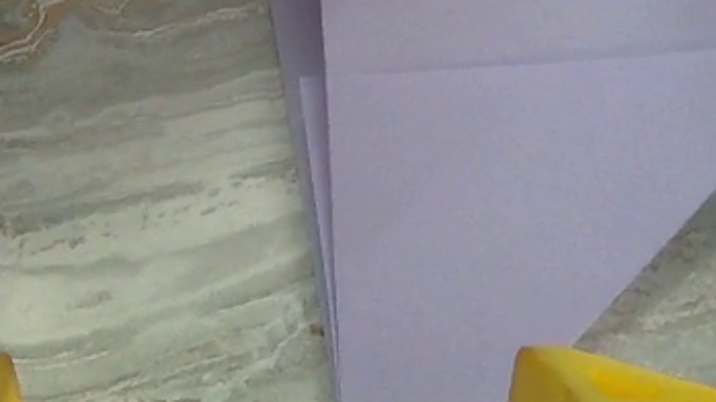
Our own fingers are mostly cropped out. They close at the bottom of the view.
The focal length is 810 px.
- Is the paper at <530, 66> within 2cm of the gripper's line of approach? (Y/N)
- N
